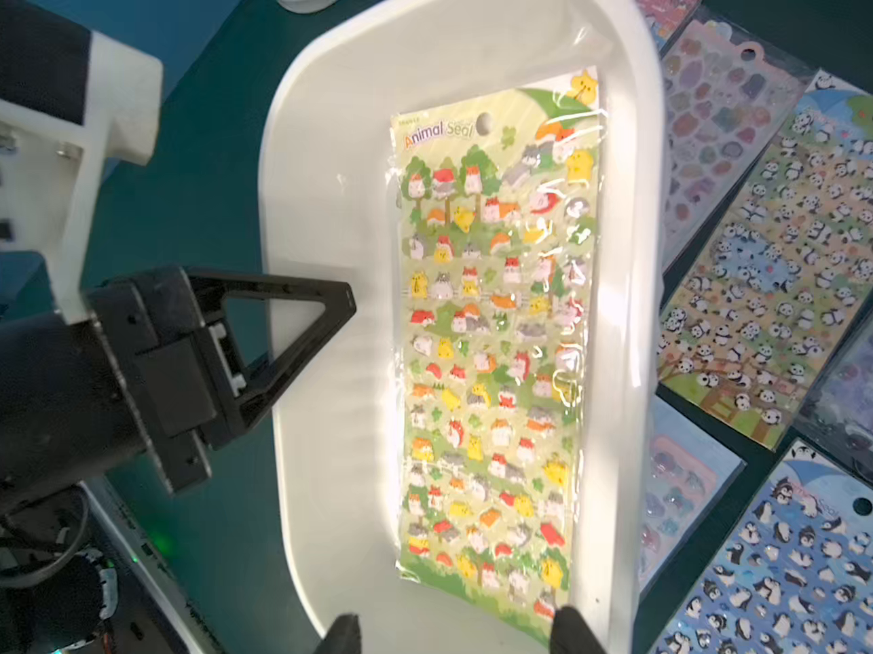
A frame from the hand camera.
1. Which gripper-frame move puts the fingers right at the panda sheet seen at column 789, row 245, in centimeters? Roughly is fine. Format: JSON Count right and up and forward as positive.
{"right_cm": 23, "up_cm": 3, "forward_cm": 25}
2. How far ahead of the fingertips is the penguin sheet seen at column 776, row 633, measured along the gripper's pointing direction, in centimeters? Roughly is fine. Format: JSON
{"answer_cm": 12}
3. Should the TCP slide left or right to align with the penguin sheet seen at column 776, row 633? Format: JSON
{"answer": "right"}
